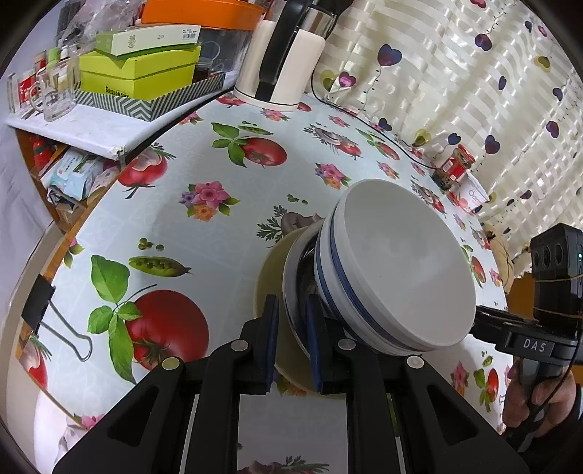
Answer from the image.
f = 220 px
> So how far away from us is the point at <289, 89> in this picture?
About 350mm from the camera.
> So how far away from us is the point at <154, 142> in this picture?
About 223mm from the camera.
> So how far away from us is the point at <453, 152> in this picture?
About 433mm from the camera.
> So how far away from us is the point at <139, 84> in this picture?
About 215mm from the camera.
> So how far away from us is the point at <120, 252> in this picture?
About 154mm from the camera.
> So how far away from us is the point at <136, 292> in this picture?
About 144mm from the camera.
